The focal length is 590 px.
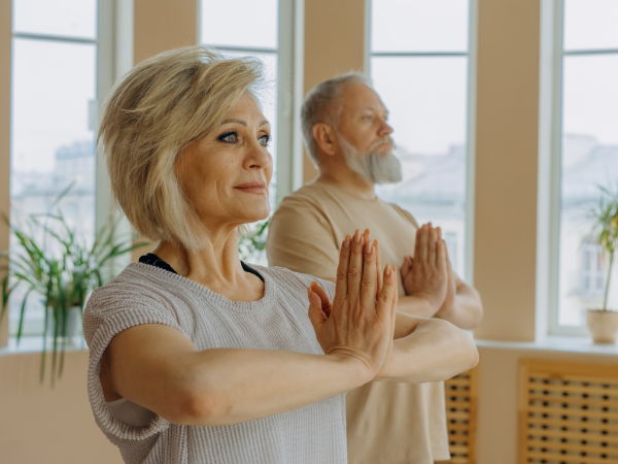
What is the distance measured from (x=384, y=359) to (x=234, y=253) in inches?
16.5

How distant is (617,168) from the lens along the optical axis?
3.71 m

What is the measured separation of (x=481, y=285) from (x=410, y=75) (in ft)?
4.75

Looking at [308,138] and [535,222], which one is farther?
[535,222]

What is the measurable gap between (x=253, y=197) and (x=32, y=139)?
3.01m

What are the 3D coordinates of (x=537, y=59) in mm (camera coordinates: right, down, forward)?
(1333, -1008, 3434)

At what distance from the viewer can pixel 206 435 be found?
37.6 inches

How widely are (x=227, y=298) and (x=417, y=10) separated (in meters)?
3.28

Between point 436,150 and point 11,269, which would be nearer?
point 11,269

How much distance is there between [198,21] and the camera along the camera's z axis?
3.54 metres

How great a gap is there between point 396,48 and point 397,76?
180 millimetres

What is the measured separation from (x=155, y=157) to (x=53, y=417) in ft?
8.57

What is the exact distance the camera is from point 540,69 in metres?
3.44

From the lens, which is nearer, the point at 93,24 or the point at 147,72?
the point at 147,72

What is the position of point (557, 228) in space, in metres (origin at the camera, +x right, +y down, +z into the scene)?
(1.60, -0.02, 3.77)

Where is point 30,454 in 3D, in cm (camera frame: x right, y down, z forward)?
(-147, 117, 309)

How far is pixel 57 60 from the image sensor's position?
12.1 feet

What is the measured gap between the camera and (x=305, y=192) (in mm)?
1969

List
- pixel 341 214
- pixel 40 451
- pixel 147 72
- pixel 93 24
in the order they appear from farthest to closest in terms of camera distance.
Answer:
pixel 93 24, pixel 40 451, pixel 341 214, pixel 147 72

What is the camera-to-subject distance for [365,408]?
1.78 metres

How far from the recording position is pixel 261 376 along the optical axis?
2.53ft

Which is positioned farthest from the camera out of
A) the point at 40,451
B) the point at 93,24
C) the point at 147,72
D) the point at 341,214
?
the point at 93,24

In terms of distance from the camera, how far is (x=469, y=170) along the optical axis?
381cm
